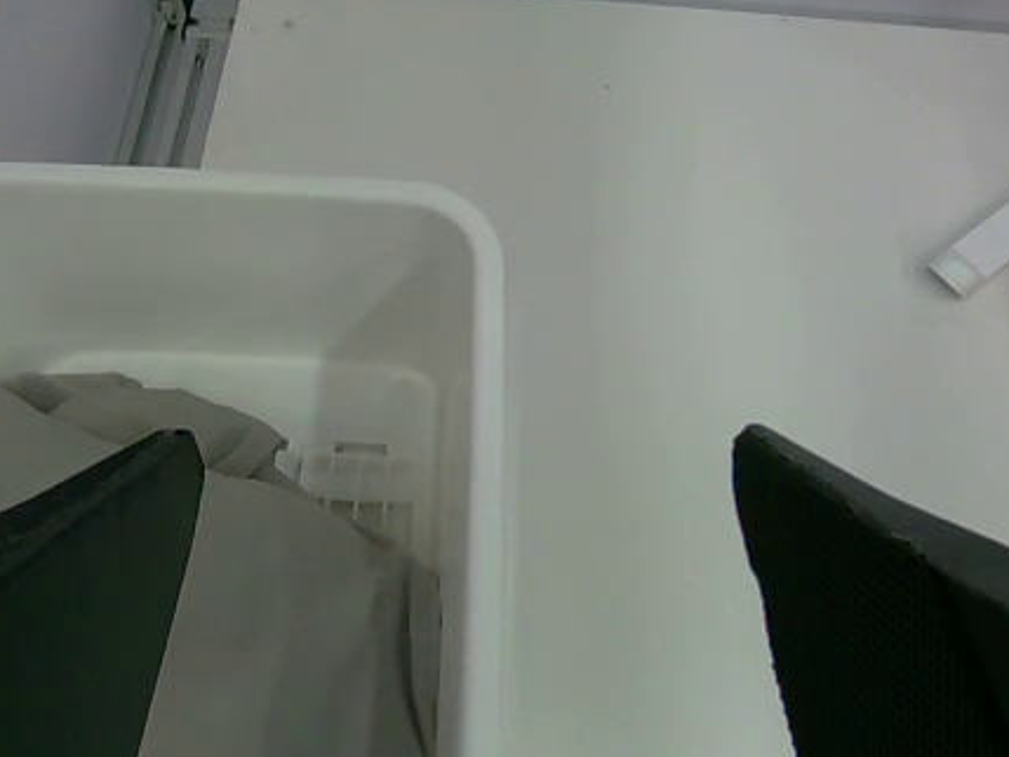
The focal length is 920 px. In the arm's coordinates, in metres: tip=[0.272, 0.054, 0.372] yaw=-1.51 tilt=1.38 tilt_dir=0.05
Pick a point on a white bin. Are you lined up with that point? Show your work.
White bin: pixel (158, 191)
Going straight down, the gripper lands at: (448, 667)
Error right in the picture ≈ -0.128 m
Error up in the picture ≈ 0.192 m
Picture right, in the arm's axes = (cos(yaw), sin(yaw)) = (cos(-1.51), sin(-1.51)) = (0.061, -0.998)
Picture up, in the arm's axes = (-sin(yaw), cos(yaw)) = (0.998, 0.061)
Move = error right · picture right + error up · picture up = -0.128 · (0.061, -0.998) + 0.192 · (0.998, 0.061) = (0.184, 0.139) m
Goal = tip + move = (0.272, 0.054) + (0.184, 0.139) = (0.456, 0.193) m
Distance to move = √(0.184² + 0.139²) = 0.231 m
Lined up (within 0.02 m)? 0.231 ≥ 0.02, so no
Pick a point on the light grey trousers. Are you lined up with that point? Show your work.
Light grey trousers: pixel (276, 661)
Going straight down, the gripper lands at: (448, 667)
Error right in the picture ≈ -0.070 m
Error up in the picture ≈ 0.009 m
Picture right, in the arm's axes = (cos(yaw), sin(yaw)) = (cos(-1.51), sin(-1.51)) = (0.061, -0.998)
Picture up, in the arm's axes = (-sin(yaw), cos(yaw)) = (0.998, 0.061)
Move = error right · picture right + error up · picture up = -0.070 · (0.061, -0.998) + 0.009 · (0.998, 0.061) = (0.005, 0.070) m
Goal = tip + move = (0.272, 0.054) + (0.005, 0.070) = (0.277, 0.124) m
Distance to move = √(0.005² + 0.070²) = 0.070 m
Lined up (within 0.02 m)? 0.070 ≥ 0.02, so no
